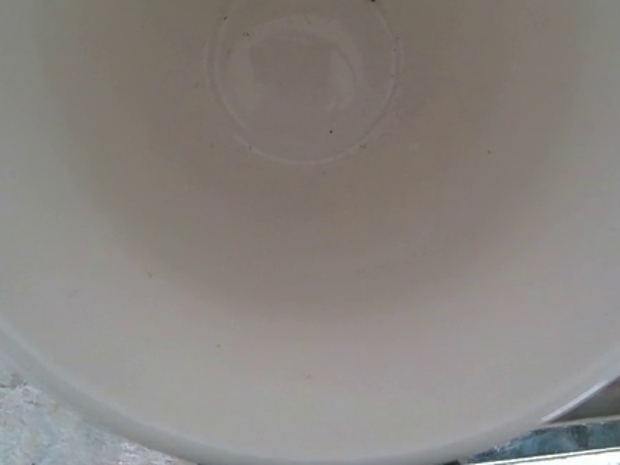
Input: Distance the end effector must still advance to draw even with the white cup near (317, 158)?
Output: Approximately 0.067 m.
